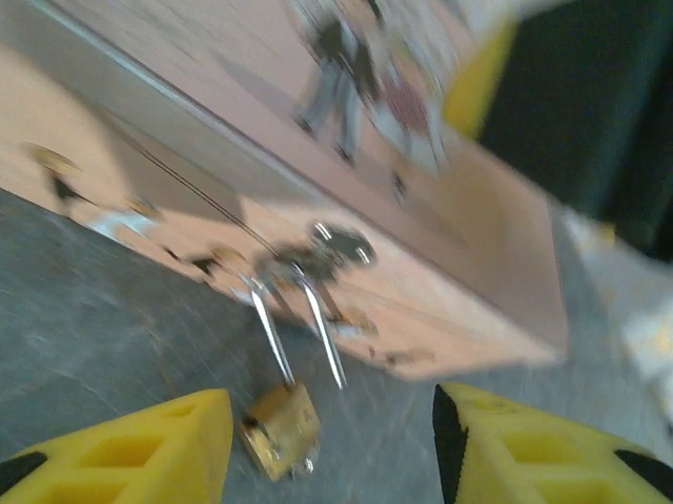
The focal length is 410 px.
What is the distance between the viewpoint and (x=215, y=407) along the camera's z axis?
8.1cm

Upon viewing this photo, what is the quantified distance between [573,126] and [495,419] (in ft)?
0.226

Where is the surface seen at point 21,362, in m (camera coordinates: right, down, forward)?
(-0.096, 0.034, 0.126)

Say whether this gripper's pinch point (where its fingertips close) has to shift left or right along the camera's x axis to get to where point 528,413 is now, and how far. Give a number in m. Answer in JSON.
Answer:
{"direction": "right", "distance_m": 0.034}

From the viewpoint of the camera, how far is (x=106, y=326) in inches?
5.71

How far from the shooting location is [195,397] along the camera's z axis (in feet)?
0.279

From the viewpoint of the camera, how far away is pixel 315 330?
0.199 meters

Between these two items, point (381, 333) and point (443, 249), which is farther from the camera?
point (381, 333)

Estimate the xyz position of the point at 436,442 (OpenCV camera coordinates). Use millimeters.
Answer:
(24, 42, 92)

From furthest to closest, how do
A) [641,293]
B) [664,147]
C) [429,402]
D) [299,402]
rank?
[641,293] > [429,402] > [299,402] > [664,147]

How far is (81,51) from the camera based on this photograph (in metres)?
0.084

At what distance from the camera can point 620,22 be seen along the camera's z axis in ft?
0.294

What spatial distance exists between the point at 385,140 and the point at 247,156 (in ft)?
0.185

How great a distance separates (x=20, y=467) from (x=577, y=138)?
0.405 feet

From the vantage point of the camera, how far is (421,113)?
16.3 centimetres

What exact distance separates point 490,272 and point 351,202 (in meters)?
0.068

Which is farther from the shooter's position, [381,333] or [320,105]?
[381,333]

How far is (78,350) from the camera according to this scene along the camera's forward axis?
137 mm

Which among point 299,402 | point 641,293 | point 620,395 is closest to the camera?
point 299,402

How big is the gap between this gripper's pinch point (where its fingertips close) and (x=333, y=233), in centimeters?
5.1

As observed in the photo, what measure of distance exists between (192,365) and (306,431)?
0.170ft

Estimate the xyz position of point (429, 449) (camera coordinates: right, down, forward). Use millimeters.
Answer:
(53, 107, 223)

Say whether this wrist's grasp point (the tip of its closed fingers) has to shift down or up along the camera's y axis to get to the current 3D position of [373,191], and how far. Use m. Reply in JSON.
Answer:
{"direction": "up", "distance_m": 0.054}

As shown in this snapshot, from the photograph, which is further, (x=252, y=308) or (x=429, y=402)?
(x=429, y=402)

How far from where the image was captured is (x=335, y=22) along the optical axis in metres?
0.147

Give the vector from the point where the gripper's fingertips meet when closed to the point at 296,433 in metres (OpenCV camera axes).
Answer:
(-0.015, 0.036, 0.067)

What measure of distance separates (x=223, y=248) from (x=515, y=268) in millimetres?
116
